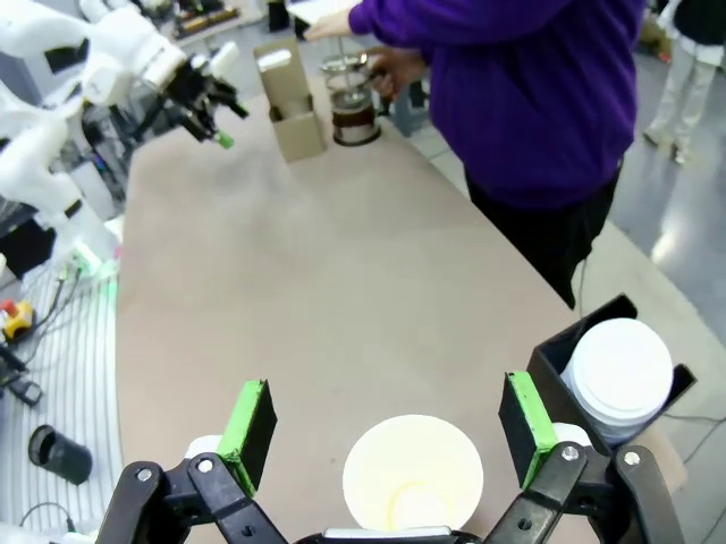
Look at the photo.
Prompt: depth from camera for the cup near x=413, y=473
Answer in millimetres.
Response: 324 mm

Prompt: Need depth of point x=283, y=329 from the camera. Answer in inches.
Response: 21.1 in

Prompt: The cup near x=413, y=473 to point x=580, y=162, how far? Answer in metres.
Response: 0.447 m

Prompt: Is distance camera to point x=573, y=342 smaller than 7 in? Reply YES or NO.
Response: NO

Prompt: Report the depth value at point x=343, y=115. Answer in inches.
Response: 29.4 in

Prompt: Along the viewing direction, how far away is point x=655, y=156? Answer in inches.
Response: 77.3 in

